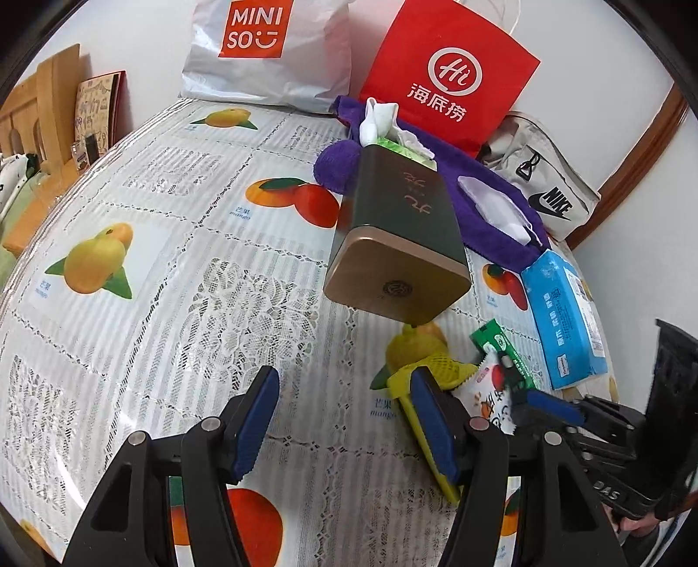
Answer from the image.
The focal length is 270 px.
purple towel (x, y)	465,214
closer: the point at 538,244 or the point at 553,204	the point at 538,244
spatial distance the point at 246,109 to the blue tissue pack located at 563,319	47 centimetres
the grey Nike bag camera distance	37 centimetres
